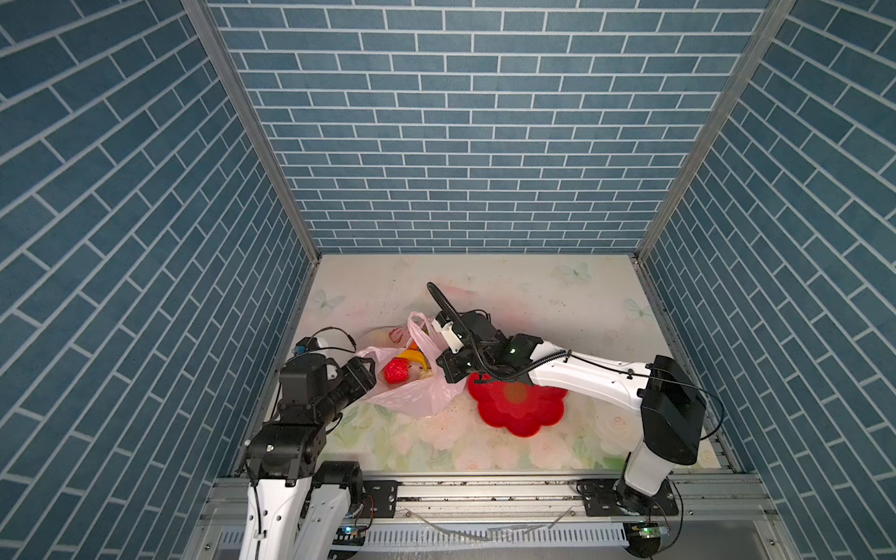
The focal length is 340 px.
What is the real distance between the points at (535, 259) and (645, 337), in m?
0.430
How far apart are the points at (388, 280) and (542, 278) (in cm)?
52.8
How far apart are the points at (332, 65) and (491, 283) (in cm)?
73.9
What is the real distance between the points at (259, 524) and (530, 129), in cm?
96.0
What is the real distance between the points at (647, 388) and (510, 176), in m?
0.738
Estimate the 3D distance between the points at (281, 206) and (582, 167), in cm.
92.3
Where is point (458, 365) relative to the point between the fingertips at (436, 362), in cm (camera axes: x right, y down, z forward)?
5.5, -1.6, -9.8
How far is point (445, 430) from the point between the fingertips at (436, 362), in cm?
18.4
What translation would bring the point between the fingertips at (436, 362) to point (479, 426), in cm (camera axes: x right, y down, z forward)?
10.2, 17.1, 4.8
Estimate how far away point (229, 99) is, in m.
0.827
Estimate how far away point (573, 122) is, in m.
0.901
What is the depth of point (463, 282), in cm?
115.6
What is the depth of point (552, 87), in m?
0.840
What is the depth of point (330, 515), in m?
0.587
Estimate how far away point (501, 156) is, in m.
0.979
